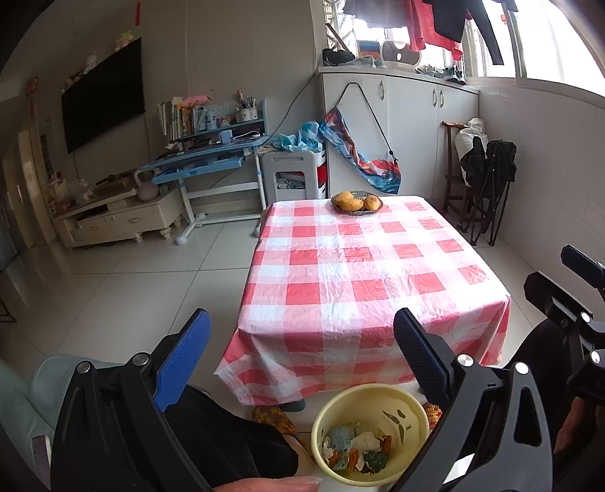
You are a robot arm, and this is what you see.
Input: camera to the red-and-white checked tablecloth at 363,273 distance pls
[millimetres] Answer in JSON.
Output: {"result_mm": 417}
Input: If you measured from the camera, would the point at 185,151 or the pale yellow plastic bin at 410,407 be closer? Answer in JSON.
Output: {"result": "pale yellow plastic bin at 410,407"}
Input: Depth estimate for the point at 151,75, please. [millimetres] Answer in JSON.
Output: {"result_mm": 1129}
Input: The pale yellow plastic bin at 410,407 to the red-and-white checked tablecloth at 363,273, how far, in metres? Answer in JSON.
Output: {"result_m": 0.300}
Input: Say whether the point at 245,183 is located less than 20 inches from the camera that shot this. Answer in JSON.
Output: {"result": false}
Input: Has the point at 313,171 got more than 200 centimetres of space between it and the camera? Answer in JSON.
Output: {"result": false}
